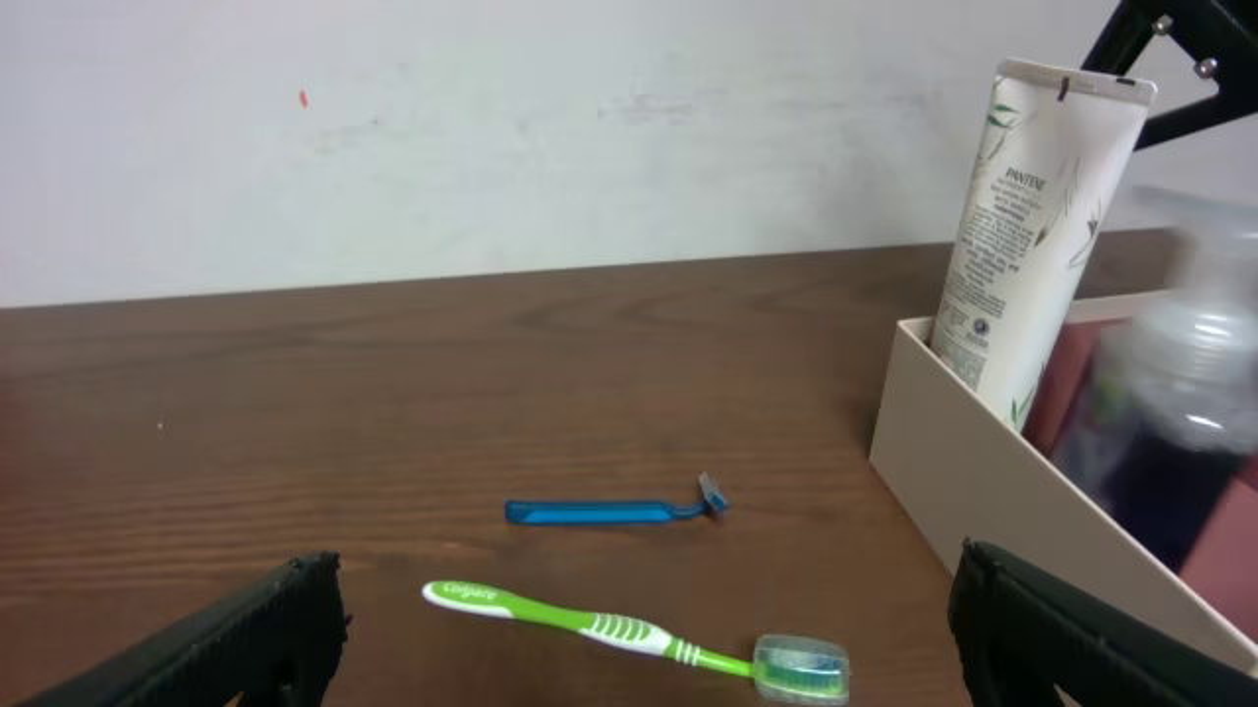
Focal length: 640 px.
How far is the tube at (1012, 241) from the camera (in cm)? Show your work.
Real size ≈ 12.9 cm
Edge pixels: (959, 376), (1080, 71)
Size in the image = sqrt((1080 - 959)^2 + (376 - 71)^2) = 328 px
Distance from the camera = focal length * real size / size in the image = 640 * 12.9 / 328 = 25.2 cm
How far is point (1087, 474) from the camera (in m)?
0.28
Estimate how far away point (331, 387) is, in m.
0.45
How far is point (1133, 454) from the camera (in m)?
0.27
